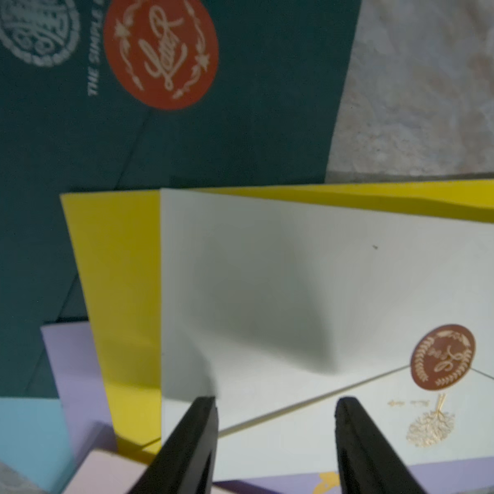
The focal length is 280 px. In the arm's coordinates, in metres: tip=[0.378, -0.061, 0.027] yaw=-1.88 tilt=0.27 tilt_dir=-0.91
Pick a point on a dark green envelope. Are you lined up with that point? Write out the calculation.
Dark green envelope: pixel (35, 139)
Spot straight below the gripper: (269, 371)
Offset right in the picture ≈ -0.067 m
Offset up in the picture ≈ 0.082 m
Picture right, in the arm's axes = (cos(yaw), sin(yaw)) = (cos(-1.88), sin(-1.88)) = (-0.304, -0.953)
Picture up, in the arm's axes = (-sin(yaw), cos(yaw)) = (0.953, -0.304)
Move = offset right × picture right + offset up × picture up = -0.067 × (-0.304, -0.953) + 0.082 × (0.953, -0.304) = (0.099, 0.039) m
Goal = tip + move = (0.378, -0.061) + (0.099, 0.039) = (0.477, -0.022) m
Length of the move = √(0.099² + 0.039²) = 0.106 m
Lined up (within 0.02 m)? 0.106 ≥ 0.02, so no
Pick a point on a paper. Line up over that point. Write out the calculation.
Paper: pixel (68, 338)
Spot straight below the gripper: (269, 371)
Offset right in the picture ≈ -0.072 m
Offset up in the picture ≈ 0.020 m
Picture right, in the arm's axes = (cos(yaw), sin(yaw)) = (cos(-1.88), sin(-1.88)) = (-0.304, -0.953)
Picture up, in the arm's axes = (-sin(yaw), cos(yaw)) = (0.953, -0.304)
Move = offset right × picture right + offset up × picture up = -0.072 × (-0.304, -0.953) + 0.020 × (0.953, -0.304) = (0.041, 0.063) m
Goal = tip + move = (0.378, -0.061) + (0.041, 0.063) = (0.419, 0.002) m
Length of the move = √(0.041² + 0.063²) = 0.075 m
Lined up to begin with (within 0.02 m)? 0.075 ≥ 0.02, so no
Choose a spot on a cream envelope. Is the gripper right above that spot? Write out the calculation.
Cream envelope: pixel (306, 294)
Spot straight below the gripper: (269, 371)
Offset right in the picture ≈ 0.014 m
Offset up in the picture ≈ 0.031 m
Picture right, in the arm's axes = (cos(yaw), sin(yaw)) = (cos(-1.88), sin(-1.88)) = (-0.304, -0.953)
Picture up, in the arm's axes = (-sin(yaw), cos(yaw)) = (0.953, -0.304)
Move = offset right × picture right + offset up × picture up = 0.014 × (-0.304, -0.953) + 0.031 × (0.953, -0.304) = (0.025, -0.023) m
Goal = tip + move = (0.378, -0.061) + (0.025, -0.023) = (0.403, -0.084) m
Length of the move = √(0.025² + (-0.023)²) = 0.034 m
Lined up (within 0.02 m)? 0.034 ≥ 0.02, so no
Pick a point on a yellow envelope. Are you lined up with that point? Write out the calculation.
Yellow envelope: pixel (114, 235)
Spot straight below the gripper: (269, 371)
Offset right in the picture ≈ -0.052 m
Offset up in the picture ≈ 0.055 m
Picture right, in the arm's axes = (cos(yaw), sin(yaw)) = (cos(-1.88), sin(-1.88)) = (-0.304, -0.953)
Picture up, in the arm's axes = (-sin(yaw), cos(yaw)) = (0.953, -0.304)
Move = offset right × picture right + offset up × picture up = -0.052 × (-0.304, -0.953) + 0.055 × (0.953, -0.304) = (0.068, 0.033) m
Goal = tip + move = (0.378, -0.061) + (0.068, 0.033) = (0.446, -0.028) m
Length of the move = √(0.068² + 0.033²) = 0.076 m
Lined up (within 0.02 m)? 0.076 ≥ 0.02, so no
